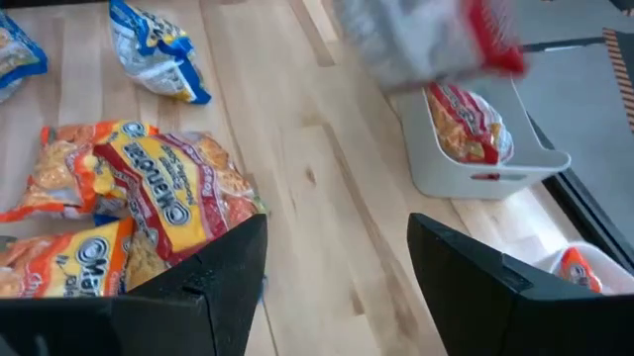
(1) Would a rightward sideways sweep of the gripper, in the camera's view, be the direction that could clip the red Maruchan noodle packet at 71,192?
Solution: no
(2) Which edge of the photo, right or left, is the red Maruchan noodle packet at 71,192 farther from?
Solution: right
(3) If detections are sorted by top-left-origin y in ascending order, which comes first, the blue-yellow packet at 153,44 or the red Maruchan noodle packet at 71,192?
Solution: the blue-yellow packet
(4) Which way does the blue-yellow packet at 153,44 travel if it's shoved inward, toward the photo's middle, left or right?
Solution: right
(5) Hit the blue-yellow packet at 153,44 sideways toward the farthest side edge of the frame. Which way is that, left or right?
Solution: right
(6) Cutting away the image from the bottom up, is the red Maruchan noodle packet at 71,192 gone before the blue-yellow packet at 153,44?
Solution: yes
